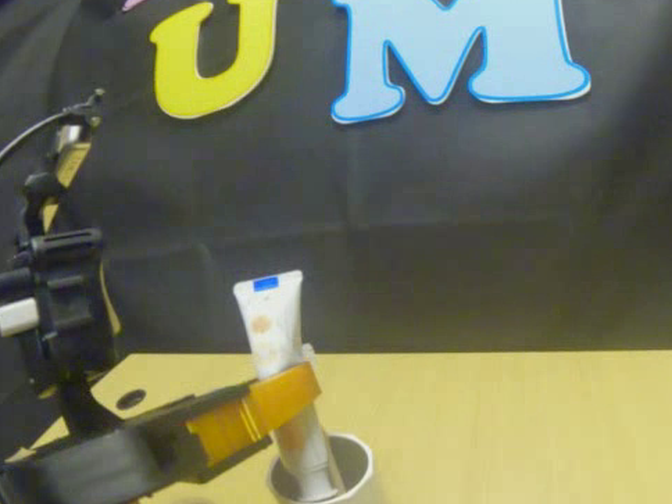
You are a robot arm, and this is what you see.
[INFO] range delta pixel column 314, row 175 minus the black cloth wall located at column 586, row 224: 18.0 cm
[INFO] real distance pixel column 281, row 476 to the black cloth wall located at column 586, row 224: 46.3 cm
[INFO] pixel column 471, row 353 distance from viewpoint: 56.0 cm
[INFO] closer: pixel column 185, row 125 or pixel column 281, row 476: Pixel column 281, row 476
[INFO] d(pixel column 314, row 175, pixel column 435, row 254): 22.9 cm
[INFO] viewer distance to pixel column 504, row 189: 53.0 cm
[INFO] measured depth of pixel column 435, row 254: 59.4 cm
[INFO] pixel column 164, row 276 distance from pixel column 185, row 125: 32.2 cm
